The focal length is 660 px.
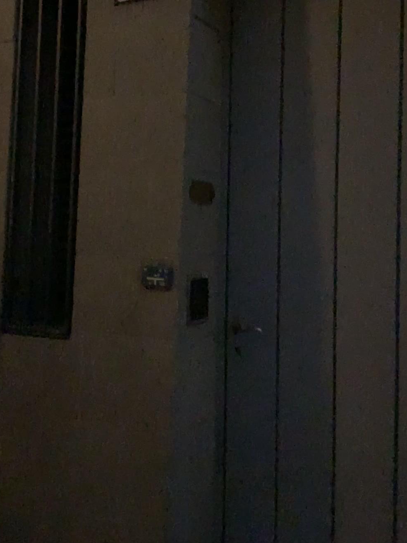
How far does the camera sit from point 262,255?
240cm

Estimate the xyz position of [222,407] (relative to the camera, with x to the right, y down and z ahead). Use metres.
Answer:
(0.07, 0.50, 2.47)

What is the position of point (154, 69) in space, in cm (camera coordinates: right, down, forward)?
(-17, -71, 228)

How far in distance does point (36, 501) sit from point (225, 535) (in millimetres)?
711

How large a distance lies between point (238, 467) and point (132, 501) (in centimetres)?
41

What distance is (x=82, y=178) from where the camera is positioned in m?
2.42

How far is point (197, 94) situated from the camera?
90.6 inches

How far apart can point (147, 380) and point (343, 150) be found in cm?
103

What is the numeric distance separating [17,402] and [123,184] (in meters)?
0.94

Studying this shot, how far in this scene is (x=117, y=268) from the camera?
92.6 inches

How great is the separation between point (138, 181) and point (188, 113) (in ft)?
0.97

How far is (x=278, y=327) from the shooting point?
2.38 meters

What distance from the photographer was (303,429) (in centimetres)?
237

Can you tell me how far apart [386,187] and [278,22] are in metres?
0.72

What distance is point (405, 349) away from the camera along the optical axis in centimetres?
219

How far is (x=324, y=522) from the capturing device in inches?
92.5

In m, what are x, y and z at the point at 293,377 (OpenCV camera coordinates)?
(0.32, 0.37, 2.37)

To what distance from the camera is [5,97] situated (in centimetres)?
260
